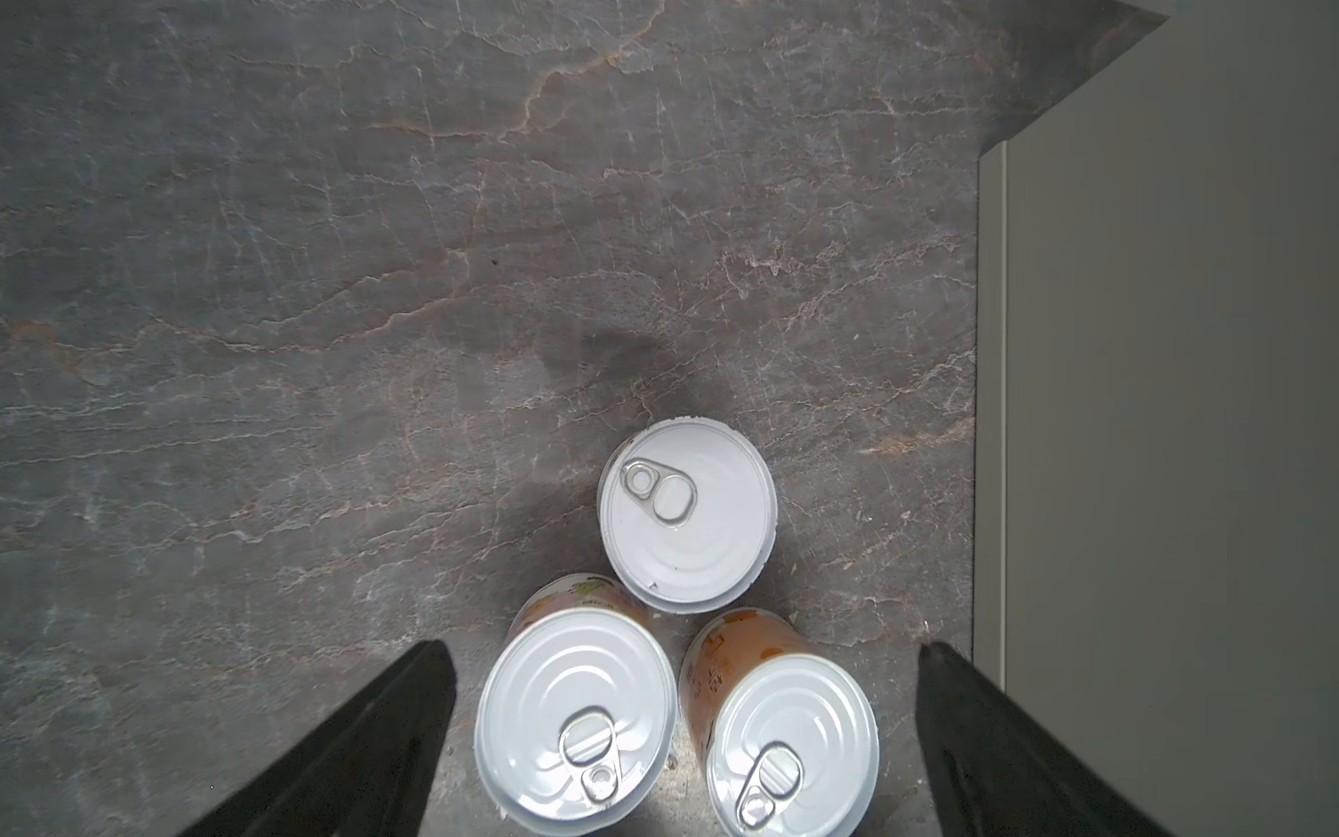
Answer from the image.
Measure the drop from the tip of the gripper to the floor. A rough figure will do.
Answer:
16 centimetres.
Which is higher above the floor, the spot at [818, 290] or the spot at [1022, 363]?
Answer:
The spot at [1022, 363].
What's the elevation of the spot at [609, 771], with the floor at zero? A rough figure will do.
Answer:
6 centimetres.
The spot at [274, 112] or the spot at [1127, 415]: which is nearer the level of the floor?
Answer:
The spot at [274, 112].
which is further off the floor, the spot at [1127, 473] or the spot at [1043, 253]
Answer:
The spot at [1127, 473].
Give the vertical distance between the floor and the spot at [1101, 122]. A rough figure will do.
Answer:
8 centimetres.
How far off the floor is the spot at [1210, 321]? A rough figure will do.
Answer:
11 centimetres.
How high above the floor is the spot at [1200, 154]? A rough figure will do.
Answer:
11 centimetres.
